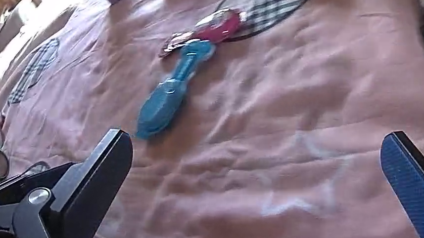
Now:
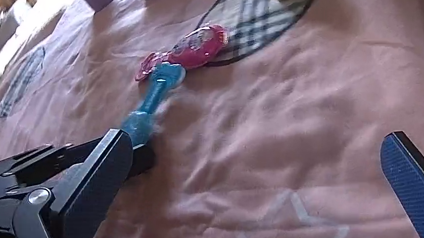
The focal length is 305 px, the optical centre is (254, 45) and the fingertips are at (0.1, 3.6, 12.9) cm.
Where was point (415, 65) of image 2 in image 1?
[403, 29]
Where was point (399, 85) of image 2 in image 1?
[390, 44]
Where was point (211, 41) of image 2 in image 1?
[230, 20]
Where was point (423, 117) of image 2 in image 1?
[409, 65]
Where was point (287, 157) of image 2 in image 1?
[299, 106]
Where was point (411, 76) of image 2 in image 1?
[400, 37]
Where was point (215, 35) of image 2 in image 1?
[234, 15]
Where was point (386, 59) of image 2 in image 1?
[379, 26]
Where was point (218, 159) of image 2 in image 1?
[239, 112]
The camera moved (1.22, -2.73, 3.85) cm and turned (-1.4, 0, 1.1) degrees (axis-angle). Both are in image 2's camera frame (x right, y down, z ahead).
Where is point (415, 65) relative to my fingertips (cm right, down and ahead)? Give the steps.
Match in image 1: (403, 29)
Lens distortion: too large to triangulate
Depth ≈ 14.4 cm
Right of the camera ≈ 8.5 cm
Down from the camera ≈ 1.1 cm
From the fingertips = (right, down, depth) - fingertips = (8.5, 1.1, 14.4) - (0.1, 3.6, 12.9) = (8.4, -2.5, 1.5) cm
If I closed now, would that point be between the fingertips? no
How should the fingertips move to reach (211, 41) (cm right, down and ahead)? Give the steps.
Match in image 1: (230, 20)
Lens distortion: small
Without the rotation = (230, 20) rotated by (1.4, 0, -1.1) degrees = (229, 13)
Shift in y = 13 - 41 = -28 px
Pixels from centre = 13 - 45 = -32 px
Depth = (focal length × move down - pixels from centre × move ahead) / shift = (305 × (-2.73) - (-32) × 3.85) / (-28) = (-832.65 - (-123.2)) / (-28) = -709.45 / (-28) = 25.3 cm
Right of the camera = (x - centre x) × depth / focal length = (211 - 254) × 25.3 / 305 = -3.6 cm
Down from the camera = (y - centre y) × depth / focal length = (41 - 45) × 25.3 / 305 = -0.3 cm
From the fingertips = (right, down, depth) - fingertips = (-3.6, -0.3, 25.3) - (0.1, 3.6, 12.9) = (-3.7, -3.9, 12.4) cm
If I closed now, would that point be between the fingertips? no
